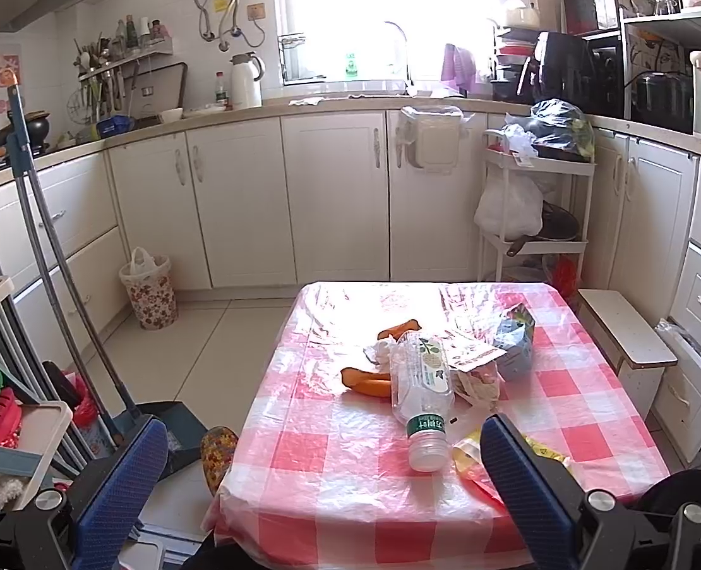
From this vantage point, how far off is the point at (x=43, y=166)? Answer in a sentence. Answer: The point at (x=43, y=166) lies at roughly 954 millimeters from the camera.
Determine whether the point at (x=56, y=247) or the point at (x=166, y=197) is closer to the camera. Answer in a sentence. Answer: In the depth comparison of the point at (x=56, y=247) and the point at (x=166, y=197), the closer one is the point at (x=56, y=247).
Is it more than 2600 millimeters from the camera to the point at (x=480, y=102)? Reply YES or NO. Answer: NO
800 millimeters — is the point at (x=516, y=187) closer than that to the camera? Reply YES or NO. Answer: NO
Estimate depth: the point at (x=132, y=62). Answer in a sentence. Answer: In this image, the depth of the point at (x=132, y=62) is roughly 1517 millimeters.
